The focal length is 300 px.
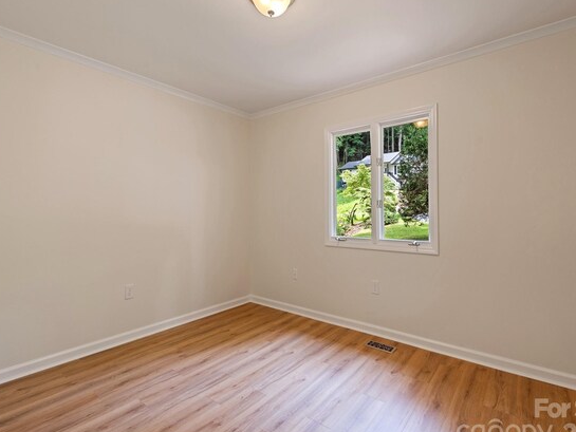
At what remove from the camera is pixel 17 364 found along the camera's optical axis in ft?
7.66

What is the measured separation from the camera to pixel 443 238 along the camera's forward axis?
2.48m

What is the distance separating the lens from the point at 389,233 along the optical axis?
114 inches

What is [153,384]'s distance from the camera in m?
2.20

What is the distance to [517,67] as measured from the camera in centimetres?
211

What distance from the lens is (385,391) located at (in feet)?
6.64

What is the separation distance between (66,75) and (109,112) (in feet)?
1.26

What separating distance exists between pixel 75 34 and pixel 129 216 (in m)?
1.48

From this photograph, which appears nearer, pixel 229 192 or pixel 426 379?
pixel 426 379

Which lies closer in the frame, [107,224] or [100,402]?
[100,402]

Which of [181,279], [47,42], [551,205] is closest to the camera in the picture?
[551,205]

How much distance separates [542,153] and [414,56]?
1227mm

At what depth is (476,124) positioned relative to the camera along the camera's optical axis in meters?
2.29

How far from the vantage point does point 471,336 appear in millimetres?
2348

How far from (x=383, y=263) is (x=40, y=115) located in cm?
310

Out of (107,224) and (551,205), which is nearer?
(551,205)

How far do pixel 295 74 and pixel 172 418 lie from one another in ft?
9.17

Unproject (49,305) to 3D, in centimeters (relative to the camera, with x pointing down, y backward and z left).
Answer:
(69, -247, 184)

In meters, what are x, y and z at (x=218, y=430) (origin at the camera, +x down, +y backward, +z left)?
(1.19, -1.73, 0.38)

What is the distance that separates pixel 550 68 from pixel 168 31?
8.94ft

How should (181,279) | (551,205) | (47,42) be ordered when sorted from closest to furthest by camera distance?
1. (551,205)
2. (47,42)
3. (181,279)

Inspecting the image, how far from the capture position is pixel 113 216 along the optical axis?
9.20 feet

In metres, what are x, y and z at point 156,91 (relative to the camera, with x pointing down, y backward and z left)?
(-1.26, -3.08, 1.31)
